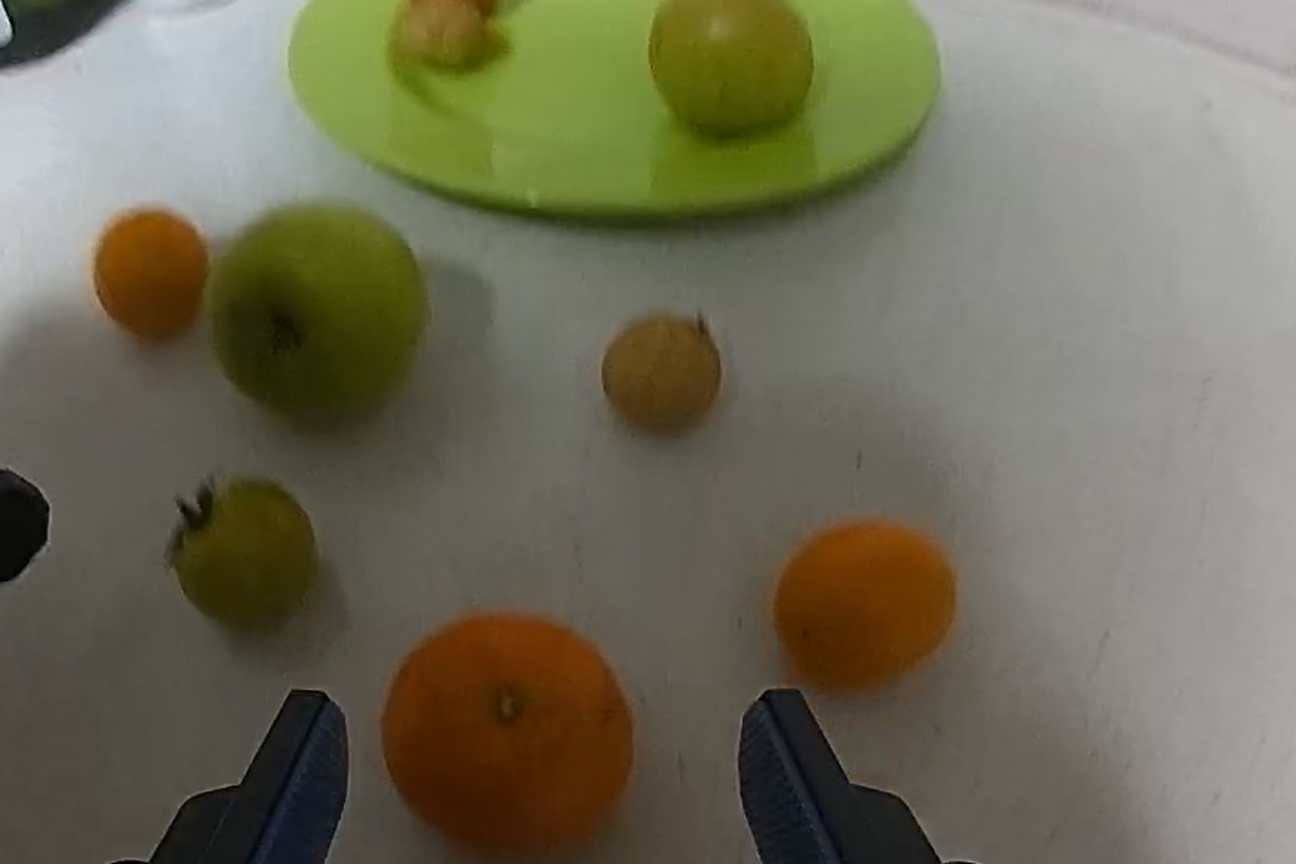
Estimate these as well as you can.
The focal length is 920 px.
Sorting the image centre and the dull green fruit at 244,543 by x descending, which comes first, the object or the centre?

The centre

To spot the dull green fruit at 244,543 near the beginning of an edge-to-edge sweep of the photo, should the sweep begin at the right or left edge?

Left

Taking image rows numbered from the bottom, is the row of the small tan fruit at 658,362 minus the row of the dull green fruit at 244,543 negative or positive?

Positive

